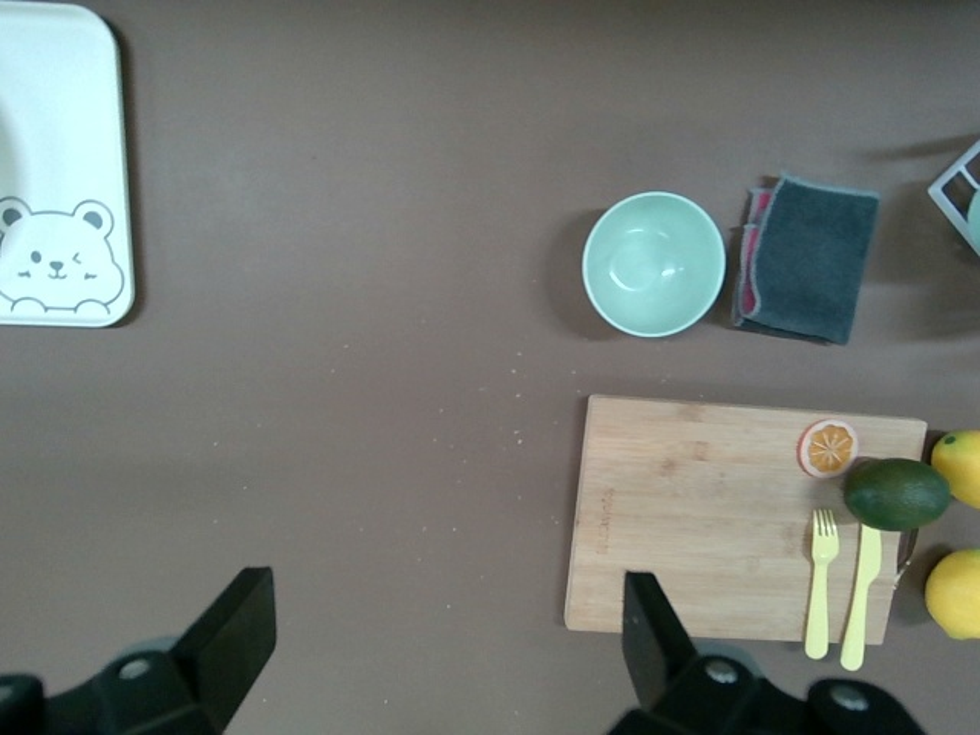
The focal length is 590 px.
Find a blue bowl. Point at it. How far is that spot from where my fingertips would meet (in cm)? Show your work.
Where the fingertips would meet: at (454, 585), depth: about 16.4 cm
Blue bowl: at (654, 251), depth: about 53.1 cm
Ahead = object depth - fingertip depth = 53.1 - 16.4 = 36.7 cm
Right of the fingertips: about 15.5 cm
Down from the fingertips: about -16.6 cm
Total distance = sqrt(ahead^2 + right^2 + down^2) = sqrt(36.7^2 + 15.5^2 + (-16.6)^2) = 43.2 cm
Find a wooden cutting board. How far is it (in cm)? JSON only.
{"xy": [699, 498], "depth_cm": 57.3}
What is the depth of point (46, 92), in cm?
51.1
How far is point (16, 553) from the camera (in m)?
0.577
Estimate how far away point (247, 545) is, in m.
0.582
